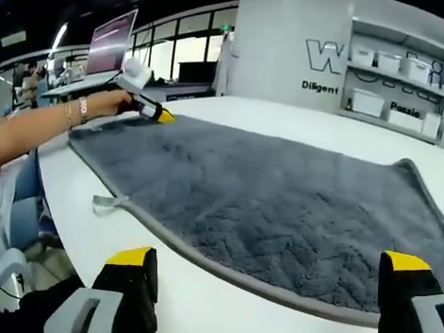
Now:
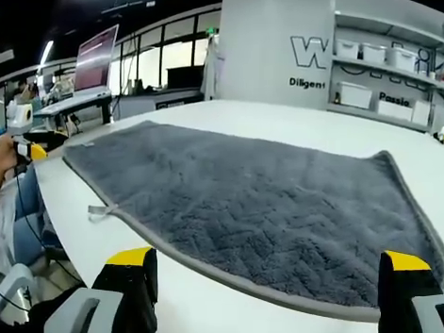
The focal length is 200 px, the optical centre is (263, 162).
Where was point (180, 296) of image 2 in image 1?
[211, 313]
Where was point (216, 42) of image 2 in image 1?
[231, 40]
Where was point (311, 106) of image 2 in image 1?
[323, 110]
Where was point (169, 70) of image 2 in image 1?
[181, 64]
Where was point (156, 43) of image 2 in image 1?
[170, 37]
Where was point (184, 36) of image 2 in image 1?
[198, 31]
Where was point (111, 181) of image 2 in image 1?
[121, 170]
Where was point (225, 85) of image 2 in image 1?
[237, 83]
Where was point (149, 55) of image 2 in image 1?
[162, 47]
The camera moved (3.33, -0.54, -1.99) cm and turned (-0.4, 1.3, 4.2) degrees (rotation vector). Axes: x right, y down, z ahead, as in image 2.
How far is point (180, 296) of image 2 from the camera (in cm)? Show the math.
Same point in image 1: (211, 313)
Lens distortion: too large to triangulate
Estimated depth ≈ 11.1 cm
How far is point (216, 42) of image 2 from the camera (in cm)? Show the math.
Same point in image 1: (231, 40)
Lens distortion: too large to triangulate
Estimated depth ≈ 249.3 cm
